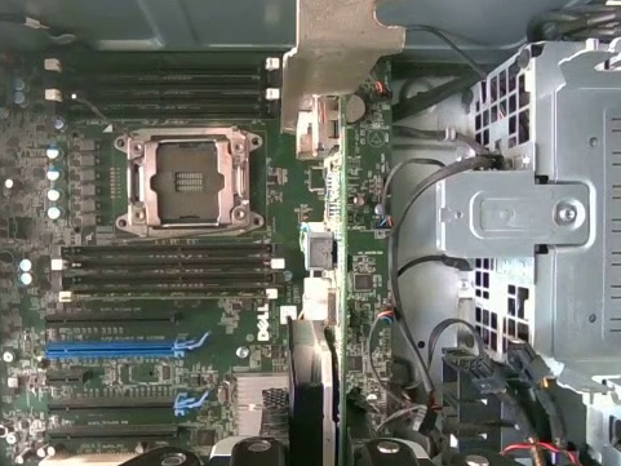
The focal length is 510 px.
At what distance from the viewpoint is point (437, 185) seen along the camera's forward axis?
0.293 metres

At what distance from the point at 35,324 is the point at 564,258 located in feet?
1.135

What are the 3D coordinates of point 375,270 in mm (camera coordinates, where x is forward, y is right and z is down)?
(364, 46, 27)

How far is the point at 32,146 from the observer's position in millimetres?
347

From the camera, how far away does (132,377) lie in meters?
0.352

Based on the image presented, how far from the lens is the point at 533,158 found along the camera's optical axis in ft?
0.954

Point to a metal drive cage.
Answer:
(553, 209)

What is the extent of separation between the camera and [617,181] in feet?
0.961

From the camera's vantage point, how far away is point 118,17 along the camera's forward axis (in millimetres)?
306

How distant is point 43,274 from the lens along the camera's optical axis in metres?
0.347

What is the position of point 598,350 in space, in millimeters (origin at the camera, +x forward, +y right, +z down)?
(290, 164, 67)

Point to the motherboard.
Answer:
(165, 313)

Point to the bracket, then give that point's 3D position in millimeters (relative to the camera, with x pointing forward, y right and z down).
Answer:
(338, 40), at (115, 6, -43)

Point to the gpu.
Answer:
(318, 376)

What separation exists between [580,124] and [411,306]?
163 mm

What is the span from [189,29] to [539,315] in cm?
27.4

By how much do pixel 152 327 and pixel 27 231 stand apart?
0.361ft

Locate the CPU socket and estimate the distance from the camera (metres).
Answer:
(191, 182), 0.353 metres

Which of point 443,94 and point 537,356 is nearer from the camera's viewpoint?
point 537,356

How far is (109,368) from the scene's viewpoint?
1.150 feet

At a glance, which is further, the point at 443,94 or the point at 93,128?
the point at 443,94
